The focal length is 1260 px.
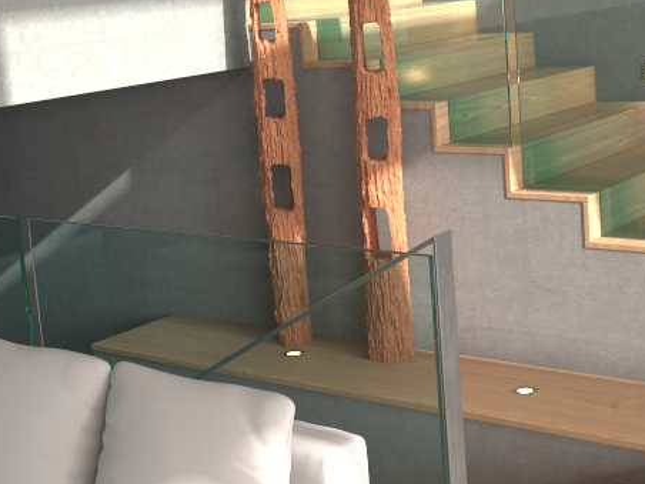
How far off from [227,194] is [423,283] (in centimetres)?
320

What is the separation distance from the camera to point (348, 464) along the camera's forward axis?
2309 mm

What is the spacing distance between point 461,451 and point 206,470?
0.97 meters

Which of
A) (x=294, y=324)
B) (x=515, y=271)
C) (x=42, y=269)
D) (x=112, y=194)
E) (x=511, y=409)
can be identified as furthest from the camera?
(x=112, y=194)

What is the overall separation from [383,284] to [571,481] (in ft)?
6.16

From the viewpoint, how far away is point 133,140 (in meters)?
6.13

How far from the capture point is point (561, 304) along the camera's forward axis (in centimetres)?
485

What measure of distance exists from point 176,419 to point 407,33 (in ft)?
10.2

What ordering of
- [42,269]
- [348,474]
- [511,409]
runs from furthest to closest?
1. [511,409]
2. [42,269]
3. [348,474]

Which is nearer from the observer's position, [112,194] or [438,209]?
[438,209]

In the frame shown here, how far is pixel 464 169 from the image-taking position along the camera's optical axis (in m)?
4.99

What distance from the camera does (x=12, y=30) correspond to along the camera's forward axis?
451cm

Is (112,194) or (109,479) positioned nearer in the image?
(109,479)

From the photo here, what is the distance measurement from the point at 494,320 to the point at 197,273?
7.19 feet

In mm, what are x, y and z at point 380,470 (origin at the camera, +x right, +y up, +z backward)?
(130, -515, -2888)

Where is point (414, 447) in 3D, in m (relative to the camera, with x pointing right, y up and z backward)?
(0.20, -0.45, -2.81)

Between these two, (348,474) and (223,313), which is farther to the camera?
(223,313)

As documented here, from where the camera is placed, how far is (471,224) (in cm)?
503

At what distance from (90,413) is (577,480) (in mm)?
2319

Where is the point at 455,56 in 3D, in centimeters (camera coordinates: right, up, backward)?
(53, 74, -500)

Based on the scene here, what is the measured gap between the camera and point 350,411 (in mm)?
2906

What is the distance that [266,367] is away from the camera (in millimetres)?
3041

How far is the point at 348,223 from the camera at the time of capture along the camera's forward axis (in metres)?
5.41
